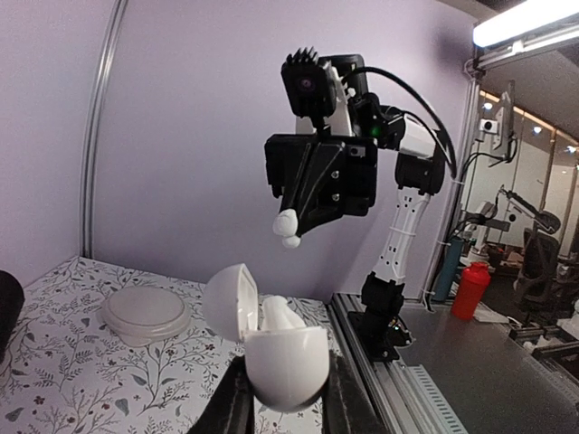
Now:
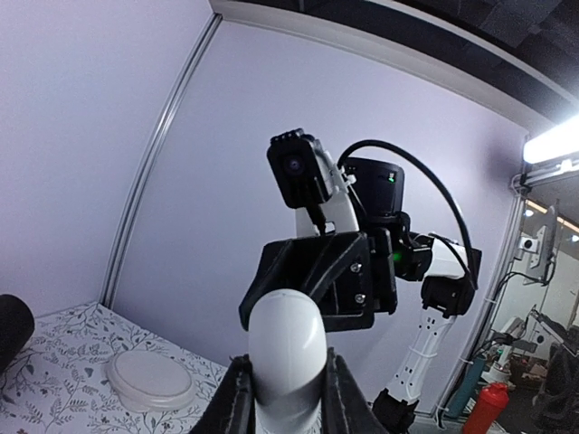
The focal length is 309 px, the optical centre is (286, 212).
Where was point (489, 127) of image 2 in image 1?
[436, 17]
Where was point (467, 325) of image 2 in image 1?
[439, 207]
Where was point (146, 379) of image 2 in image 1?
[140, 312]
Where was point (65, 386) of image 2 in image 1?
[67, 342]
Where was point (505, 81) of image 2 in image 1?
out of view
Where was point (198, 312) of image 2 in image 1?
[176, 237]
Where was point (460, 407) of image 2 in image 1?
[446, 290]
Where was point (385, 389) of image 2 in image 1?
[372, 272]
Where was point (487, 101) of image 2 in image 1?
out of view
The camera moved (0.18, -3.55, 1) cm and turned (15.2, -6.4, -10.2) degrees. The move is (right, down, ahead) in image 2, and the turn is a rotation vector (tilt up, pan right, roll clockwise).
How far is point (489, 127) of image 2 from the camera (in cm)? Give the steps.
In image 1: (436, 17)
Lens distortion: too large to triangulate
Estimated depth ≈ 75.2 cm
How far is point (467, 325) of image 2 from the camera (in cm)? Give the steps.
In image 1: (439, 207)
Lens distortion: too large to triangulate
Estimated depth ≈ 71.7 cm
